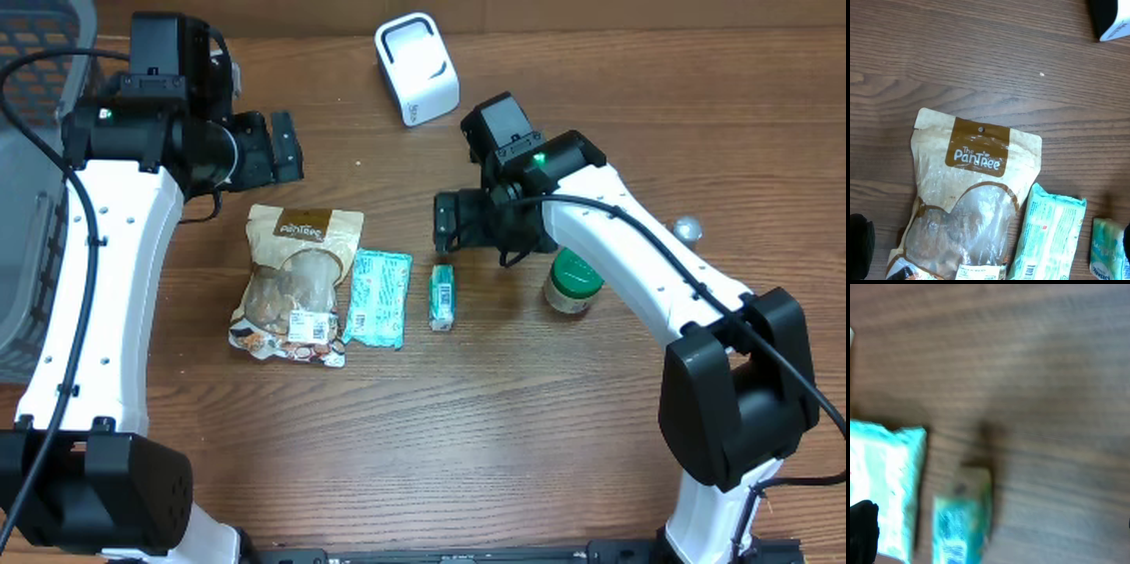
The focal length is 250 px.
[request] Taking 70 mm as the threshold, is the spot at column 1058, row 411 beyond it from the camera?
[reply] Yes
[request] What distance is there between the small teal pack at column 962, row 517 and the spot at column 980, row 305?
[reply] Approx. 136 mm
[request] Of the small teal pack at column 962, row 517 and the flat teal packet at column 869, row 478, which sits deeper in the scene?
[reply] The flat teal packet
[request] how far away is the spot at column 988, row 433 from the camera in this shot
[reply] Approx. 187 mm
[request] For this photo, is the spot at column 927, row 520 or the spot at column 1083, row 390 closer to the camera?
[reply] The spot at column 1083, row 390
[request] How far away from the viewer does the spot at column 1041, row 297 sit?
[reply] Approx. 157 mm
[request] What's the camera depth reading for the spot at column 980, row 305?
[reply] Approx. 170 mm
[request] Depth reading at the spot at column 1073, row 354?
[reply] Approx. 158 mm
